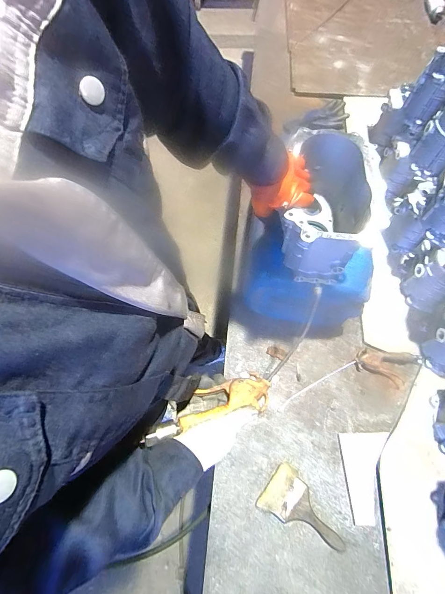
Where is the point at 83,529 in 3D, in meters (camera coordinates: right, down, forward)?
(-0.125, 0.209, 0.284)

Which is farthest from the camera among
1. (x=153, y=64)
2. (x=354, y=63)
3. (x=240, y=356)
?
(x=354, y=63)

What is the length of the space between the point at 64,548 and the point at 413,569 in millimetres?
726

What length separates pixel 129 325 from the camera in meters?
0.210

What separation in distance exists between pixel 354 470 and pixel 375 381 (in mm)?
219

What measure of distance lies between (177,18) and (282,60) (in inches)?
50.98

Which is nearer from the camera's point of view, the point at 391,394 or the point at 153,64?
the point at 153,64

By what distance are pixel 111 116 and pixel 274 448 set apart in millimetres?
759

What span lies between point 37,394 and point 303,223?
0.473m

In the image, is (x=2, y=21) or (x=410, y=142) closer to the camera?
(x=2, y=21)

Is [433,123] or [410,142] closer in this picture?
[433,123]

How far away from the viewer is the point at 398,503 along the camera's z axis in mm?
698

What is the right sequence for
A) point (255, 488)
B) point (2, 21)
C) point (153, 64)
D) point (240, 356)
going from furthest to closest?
1. point (240, 356)
2. point (255, 488)
3. point (153, 64)
4. point (2, 21)

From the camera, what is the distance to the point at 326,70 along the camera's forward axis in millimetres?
1237

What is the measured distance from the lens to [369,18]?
1.357 m

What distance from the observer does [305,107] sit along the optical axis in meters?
1.200

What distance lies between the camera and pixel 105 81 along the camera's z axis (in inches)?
7.23

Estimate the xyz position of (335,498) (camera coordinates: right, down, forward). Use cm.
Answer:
(25.6, 45.6, 71.6)

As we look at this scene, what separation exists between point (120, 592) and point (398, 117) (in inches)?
66.66

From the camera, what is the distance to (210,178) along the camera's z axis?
1497mm

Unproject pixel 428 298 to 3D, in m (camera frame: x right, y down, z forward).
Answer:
(0.542, 0.003, 0.834)

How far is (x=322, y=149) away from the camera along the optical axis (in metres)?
0.661

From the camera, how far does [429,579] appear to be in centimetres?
63.7
